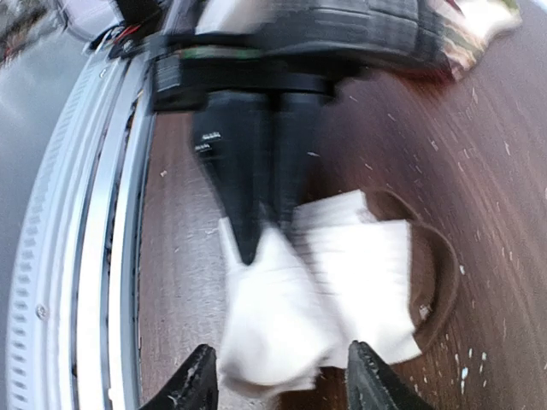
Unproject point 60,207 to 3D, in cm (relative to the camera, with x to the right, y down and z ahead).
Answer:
(-18.8, 0.4, 20.3)

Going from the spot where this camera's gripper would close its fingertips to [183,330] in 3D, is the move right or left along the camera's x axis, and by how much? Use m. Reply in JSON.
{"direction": "left", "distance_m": 0.056}

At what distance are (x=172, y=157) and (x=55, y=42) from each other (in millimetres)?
519

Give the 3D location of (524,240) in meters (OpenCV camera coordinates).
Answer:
(0.165, 0.025, 0.145)

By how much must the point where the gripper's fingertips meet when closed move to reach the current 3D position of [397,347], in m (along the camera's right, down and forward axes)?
(0.059, 0.018, 0.034)

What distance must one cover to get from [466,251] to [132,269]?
0.701 feet

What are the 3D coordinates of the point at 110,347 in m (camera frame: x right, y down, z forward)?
(-0.105, 0.091, 0.148)

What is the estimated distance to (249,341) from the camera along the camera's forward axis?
11.0cm

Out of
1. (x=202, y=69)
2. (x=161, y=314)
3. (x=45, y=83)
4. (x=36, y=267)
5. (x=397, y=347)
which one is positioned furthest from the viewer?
(x=45, y=83)

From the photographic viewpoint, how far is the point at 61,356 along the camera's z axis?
5.67 inches

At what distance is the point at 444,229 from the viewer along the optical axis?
159mm

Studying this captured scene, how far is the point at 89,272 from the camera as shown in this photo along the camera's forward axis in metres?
0.174

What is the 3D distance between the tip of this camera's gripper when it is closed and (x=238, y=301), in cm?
3.7

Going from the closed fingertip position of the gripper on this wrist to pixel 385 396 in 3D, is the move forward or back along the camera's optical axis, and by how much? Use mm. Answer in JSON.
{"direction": "back", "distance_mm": 33}

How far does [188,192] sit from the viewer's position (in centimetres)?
19.4

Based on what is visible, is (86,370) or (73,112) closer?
(86,370)

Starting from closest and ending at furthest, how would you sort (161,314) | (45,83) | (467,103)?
1. (161,314)
2. (467,103)
3. (45,83)

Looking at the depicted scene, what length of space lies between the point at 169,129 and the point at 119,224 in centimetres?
8.9

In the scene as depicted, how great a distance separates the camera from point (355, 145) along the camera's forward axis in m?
0.195

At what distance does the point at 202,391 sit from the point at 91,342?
0.411 ft

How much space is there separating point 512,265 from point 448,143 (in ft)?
0.322

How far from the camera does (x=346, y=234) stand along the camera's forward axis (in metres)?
0.156

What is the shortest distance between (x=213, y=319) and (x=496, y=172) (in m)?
0.216

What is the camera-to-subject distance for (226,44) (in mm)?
109

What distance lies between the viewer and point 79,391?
13.3 cm

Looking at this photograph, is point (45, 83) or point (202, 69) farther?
point (45, 83)
